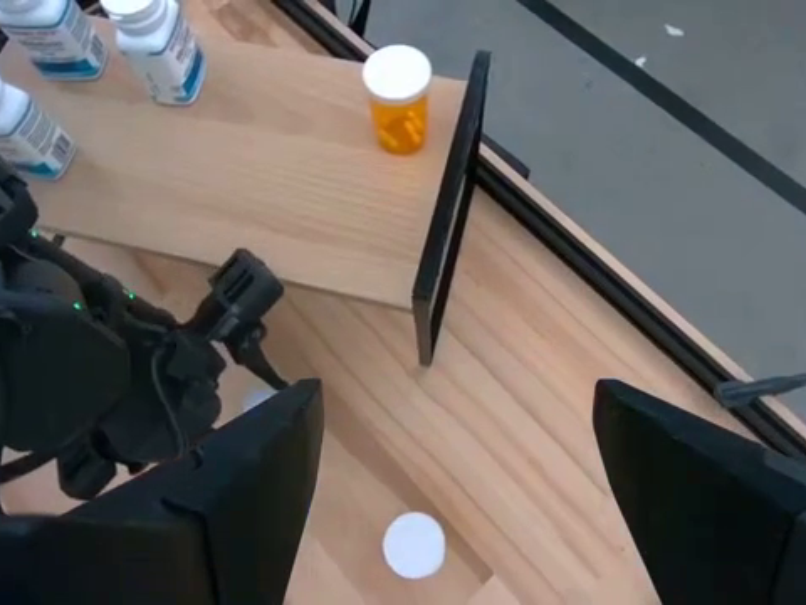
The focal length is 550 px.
Would shifting the orange medicine bottle at (x=397, y=69) a little to the left in the picture bring it closer to the white medicine bottle at (x=46, y=24) there? Answer: Yes
Would moving the gripper leftward in the image take it from the white medicine bottle at (x=46, y=24) toward the orange medicine bottle at (x=397, y=69)? Answer: No
